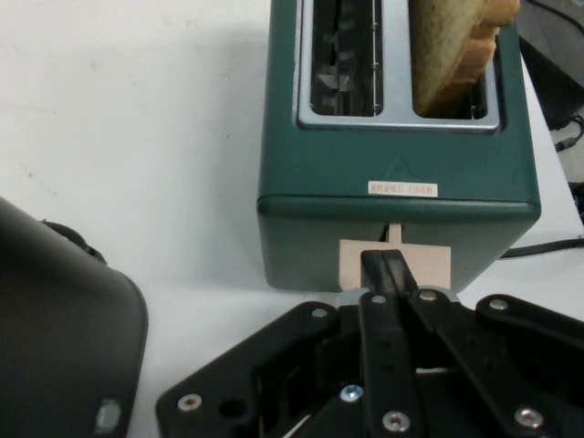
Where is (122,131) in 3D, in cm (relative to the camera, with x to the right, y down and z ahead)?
(-13.5, -6.9, 44.1)

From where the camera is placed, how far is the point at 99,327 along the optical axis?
11.80 inches

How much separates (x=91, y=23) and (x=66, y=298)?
0.312 m

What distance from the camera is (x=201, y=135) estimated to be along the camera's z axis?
43.9 cm

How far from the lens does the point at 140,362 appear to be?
0.364 m

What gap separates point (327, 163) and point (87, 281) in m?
0.142

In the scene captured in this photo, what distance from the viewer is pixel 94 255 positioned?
332 millimetres

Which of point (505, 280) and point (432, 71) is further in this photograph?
point (505, 280)

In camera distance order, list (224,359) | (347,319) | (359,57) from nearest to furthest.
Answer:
(224,359), (347,319), (359,57)

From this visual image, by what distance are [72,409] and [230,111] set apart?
25.7cm

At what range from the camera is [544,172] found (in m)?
0.418

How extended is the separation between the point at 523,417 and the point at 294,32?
22.3 cm

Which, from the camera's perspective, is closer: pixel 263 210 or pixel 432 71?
pixel 263 210

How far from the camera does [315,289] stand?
14.68 inches

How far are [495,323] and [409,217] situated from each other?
0.103 m

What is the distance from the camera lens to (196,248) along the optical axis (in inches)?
15.77

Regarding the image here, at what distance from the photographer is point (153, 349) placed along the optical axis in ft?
1.223

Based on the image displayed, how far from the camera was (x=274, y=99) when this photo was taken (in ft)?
0.849

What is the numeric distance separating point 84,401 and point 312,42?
215 millimetres

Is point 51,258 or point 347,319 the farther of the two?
point 51,258

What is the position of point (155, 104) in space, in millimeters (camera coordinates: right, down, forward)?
(-111, -93, 450)

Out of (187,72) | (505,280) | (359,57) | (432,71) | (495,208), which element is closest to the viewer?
(495,208)

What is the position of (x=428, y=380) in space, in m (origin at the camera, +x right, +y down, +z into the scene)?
(0.029, 0.034, 0.117)
